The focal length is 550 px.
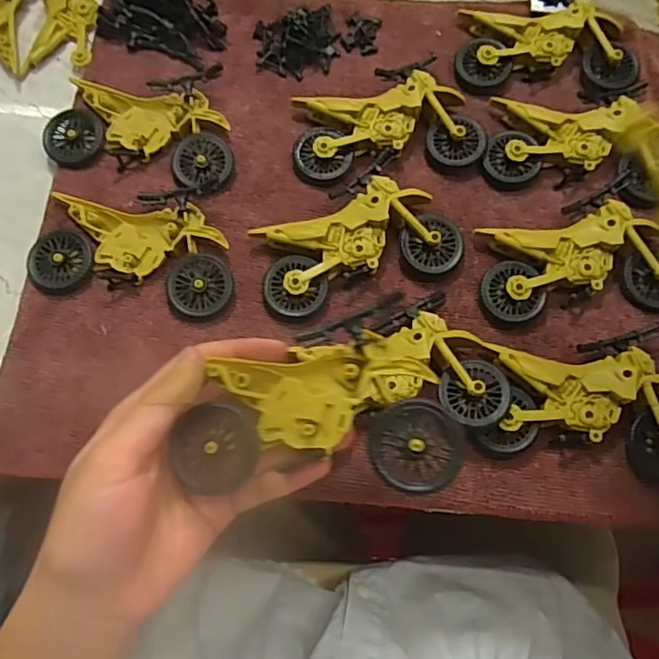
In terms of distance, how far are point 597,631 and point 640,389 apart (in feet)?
0.75

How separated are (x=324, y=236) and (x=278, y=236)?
0.03 meters

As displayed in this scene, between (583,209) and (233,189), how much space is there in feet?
0.69

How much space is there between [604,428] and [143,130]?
1.045 feet

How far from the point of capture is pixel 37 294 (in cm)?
31.8

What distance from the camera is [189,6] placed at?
359 mm

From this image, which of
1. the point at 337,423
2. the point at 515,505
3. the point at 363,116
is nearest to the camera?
the point at 337,423

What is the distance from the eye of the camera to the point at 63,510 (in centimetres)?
20.4

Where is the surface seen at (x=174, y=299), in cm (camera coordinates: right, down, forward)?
(-8.8, -1.7, 31.4)

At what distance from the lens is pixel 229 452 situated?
0.765 ft

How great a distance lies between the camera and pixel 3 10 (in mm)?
374

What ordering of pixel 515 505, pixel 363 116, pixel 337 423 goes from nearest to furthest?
pixel 337 423 < pixel 515 505 < pixel 363 116

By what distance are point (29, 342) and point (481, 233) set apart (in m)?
0.27

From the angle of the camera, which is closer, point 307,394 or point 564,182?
point 307,394

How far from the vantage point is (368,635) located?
0.35m

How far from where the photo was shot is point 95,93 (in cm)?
35.1

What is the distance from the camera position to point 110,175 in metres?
0.34

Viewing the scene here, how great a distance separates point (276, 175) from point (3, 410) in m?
0.21

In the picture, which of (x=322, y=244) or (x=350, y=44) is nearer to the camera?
(x=322, y=244)

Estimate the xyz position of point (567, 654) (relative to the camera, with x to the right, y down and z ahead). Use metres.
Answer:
(0.165, 0.225, 0.385)

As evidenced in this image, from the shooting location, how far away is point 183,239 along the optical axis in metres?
0.32

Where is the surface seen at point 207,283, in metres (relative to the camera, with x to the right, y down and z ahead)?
(-0.069, -0.026, 0.315)
